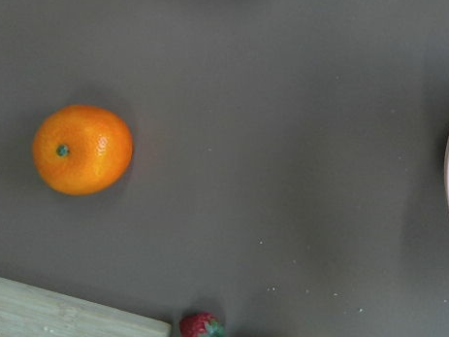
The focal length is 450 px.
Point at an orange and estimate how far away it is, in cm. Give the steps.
Location: (81, 148)
Opposite edges: (82, 105), (82, 194)
Span in the image = 194 - 105 = 89 px
Actual span ≈ 7.0 cm
Depth = focal length * actual span / span in the image = 450 * 7.0 / 89 = 35.4 cm
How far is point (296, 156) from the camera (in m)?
0.38
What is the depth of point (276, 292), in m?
0.37
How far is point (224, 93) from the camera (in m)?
0.38
